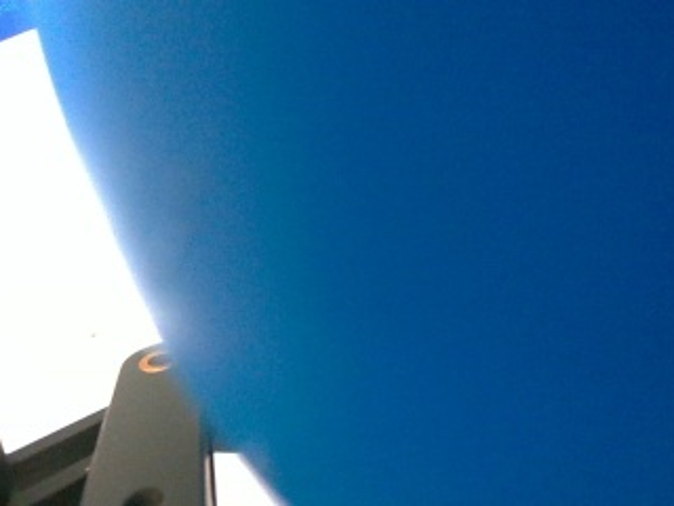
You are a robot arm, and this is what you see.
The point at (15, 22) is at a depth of 0.327 meters.
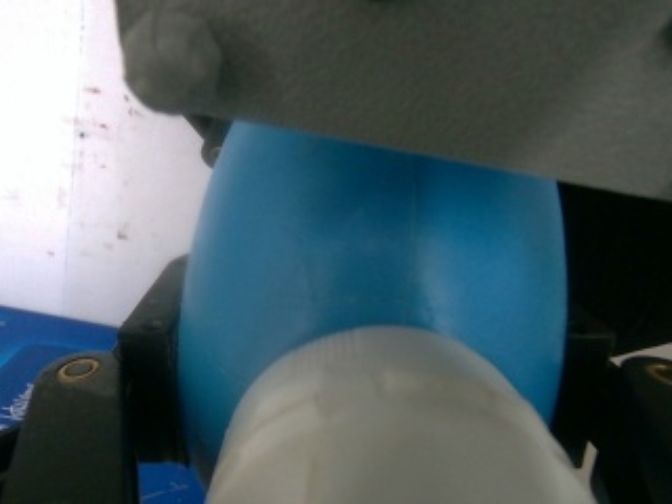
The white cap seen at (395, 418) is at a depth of 0.050 meters.
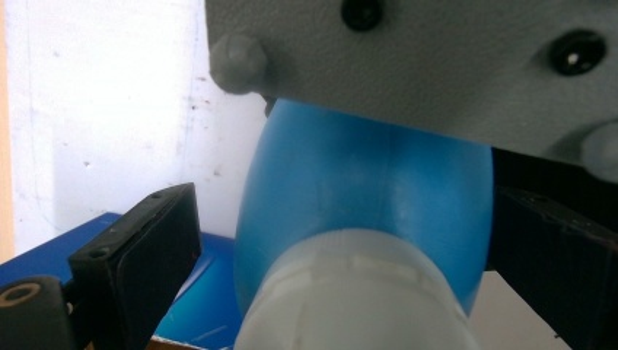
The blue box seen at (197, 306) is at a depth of 0.258 meters.
